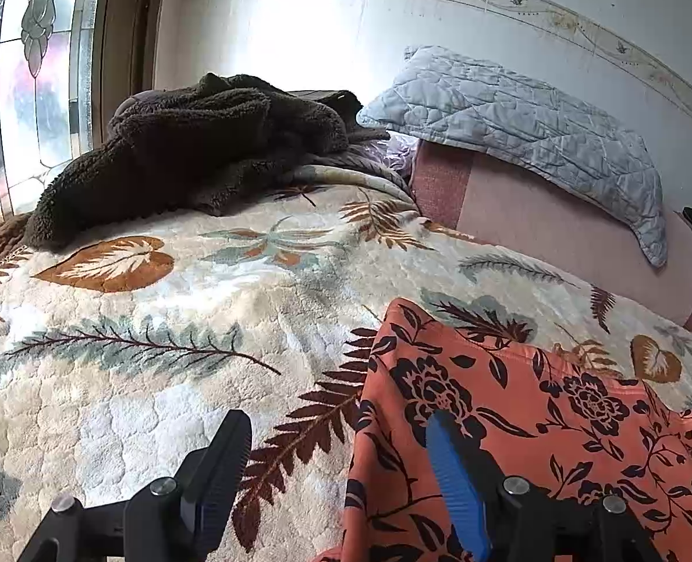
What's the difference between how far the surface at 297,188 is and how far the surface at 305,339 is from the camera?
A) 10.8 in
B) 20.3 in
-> A) 10.8 in
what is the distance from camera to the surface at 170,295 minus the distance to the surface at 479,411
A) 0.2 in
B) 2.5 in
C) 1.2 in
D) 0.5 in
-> B) 2.5 in
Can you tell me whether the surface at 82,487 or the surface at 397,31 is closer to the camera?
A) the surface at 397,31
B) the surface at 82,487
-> B) the surface at 82,487
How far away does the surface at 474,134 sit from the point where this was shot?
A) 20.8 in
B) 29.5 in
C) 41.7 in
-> A) 20.8 in
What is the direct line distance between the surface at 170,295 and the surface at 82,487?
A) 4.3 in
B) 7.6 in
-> B) 7.6 in
